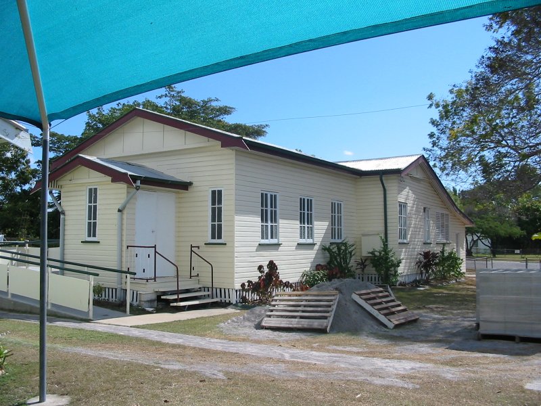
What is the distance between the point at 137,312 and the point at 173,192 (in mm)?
4066

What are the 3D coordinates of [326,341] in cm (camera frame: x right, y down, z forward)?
(113, 281, 1025)

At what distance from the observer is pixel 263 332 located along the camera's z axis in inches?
444

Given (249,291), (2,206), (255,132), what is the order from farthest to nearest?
1. (255,132)
2. (2,206)
3. (249,291)

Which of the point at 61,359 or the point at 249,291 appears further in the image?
the point at 249,291

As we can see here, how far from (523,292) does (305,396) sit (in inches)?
246

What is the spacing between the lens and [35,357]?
7.18 meters

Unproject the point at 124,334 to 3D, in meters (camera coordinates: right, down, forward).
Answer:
(-2.88, 2.59, 9.93)

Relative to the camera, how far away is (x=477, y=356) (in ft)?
28.2

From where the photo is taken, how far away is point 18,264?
15.8 metres

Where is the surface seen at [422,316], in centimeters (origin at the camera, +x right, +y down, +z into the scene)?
(414, 309, 1377)

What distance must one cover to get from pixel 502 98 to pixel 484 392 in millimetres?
13173

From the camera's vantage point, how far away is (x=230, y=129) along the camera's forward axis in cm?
4644

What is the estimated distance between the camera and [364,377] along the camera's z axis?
6.67 metres

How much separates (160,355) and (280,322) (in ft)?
13.6

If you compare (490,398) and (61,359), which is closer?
(490,398)

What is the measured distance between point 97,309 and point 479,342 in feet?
30.5

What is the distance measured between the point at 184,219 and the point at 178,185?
1.13m

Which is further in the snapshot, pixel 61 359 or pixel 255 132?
pixel 255 132

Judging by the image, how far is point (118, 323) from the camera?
11.4 m

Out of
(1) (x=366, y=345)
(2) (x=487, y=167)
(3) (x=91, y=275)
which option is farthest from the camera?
(2) (x=487, y=167)

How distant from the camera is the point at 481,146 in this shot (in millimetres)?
18344

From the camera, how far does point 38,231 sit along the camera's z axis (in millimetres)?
30172
